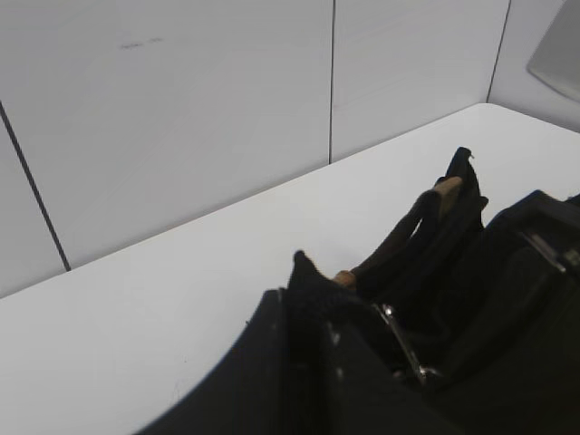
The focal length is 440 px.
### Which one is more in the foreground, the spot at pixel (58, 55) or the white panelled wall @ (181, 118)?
the spot at pixel (58, 55)

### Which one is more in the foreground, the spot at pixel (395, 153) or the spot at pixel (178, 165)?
the spot at pixel (178, 165)

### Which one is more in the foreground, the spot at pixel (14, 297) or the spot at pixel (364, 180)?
the spot at pixel (14, 297)

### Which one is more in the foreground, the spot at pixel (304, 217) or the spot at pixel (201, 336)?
the spot at pixel (201, 336)

